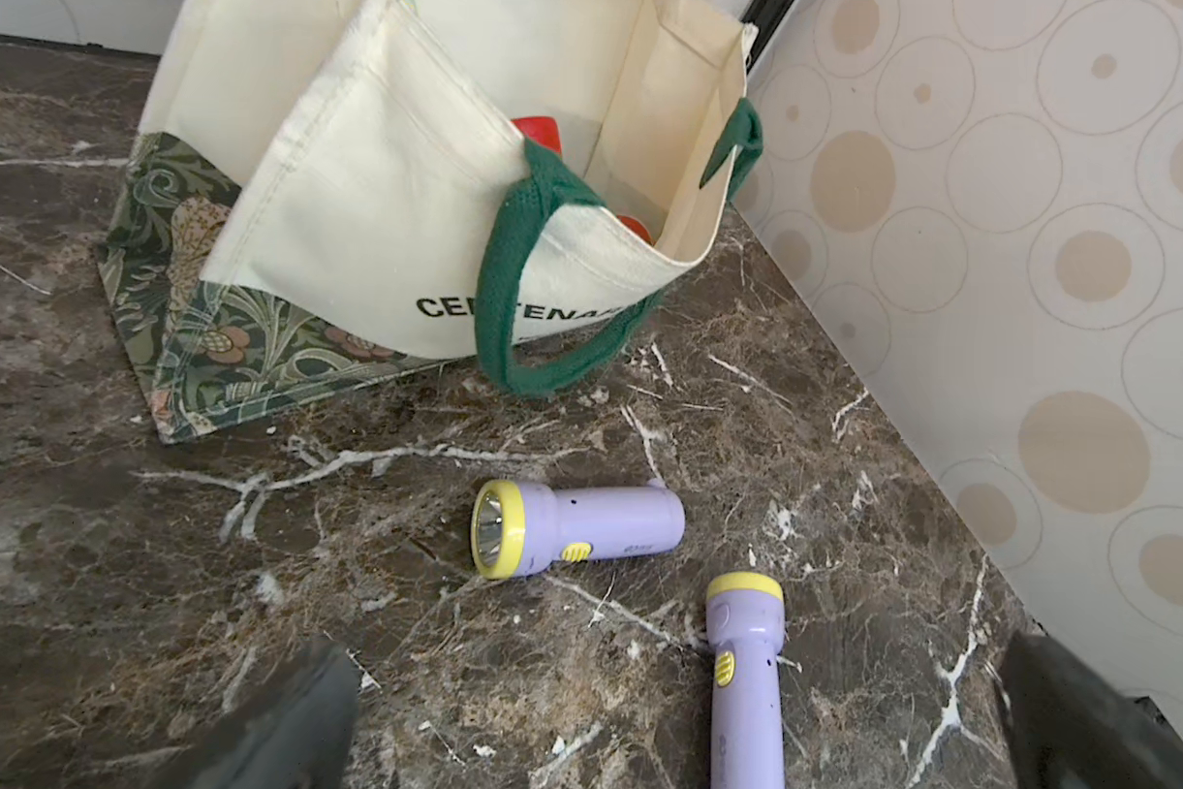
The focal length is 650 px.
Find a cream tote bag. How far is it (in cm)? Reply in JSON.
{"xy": [351, 236], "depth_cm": 26.4}
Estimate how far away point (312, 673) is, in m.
0.084
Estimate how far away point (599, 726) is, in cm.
32.6
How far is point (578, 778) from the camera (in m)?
0.307
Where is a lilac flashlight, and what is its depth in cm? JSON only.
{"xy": [532, 522], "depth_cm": 32.7}
